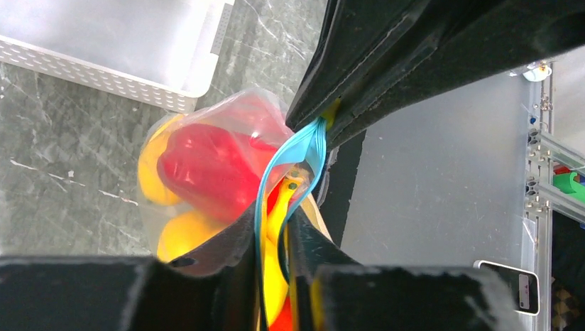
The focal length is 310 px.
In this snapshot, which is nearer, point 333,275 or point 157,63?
point 333,275

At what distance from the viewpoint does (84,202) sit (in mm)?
367

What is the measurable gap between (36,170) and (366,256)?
0.46 meters

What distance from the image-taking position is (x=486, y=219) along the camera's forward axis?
0.58 meters

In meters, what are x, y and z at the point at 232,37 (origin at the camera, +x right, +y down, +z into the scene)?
(-0.095, -0.203, 0.485)

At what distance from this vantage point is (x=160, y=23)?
0.45 m

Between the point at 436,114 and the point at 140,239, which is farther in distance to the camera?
the point at 436,114

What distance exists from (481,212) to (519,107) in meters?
0.29

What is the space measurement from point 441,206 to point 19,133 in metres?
0.64

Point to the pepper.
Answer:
[202,167]

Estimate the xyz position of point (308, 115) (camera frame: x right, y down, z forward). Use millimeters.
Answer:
(5, -16, 97)

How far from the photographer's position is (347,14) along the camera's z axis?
0.06 m

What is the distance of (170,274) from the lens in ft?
0.13

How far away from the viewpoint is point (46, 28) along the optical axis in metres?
0.39

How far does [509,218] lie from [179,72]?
66.1 centimetres

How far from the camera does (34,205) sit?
35.0 centimetres

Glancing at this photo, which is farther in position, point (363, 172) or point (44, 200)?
point (363, 172)

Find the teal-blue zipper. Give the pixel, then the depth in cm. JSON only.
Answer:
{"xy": [302, 149], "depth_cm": 10.5}

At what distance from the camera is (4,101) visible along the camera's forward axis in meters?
0.36
